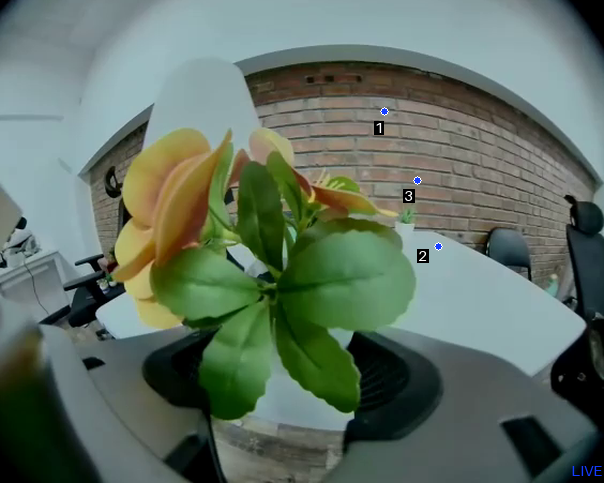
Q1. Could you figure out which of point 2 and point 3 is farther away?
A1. point 3

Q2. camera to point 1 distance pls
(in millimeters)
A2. 513

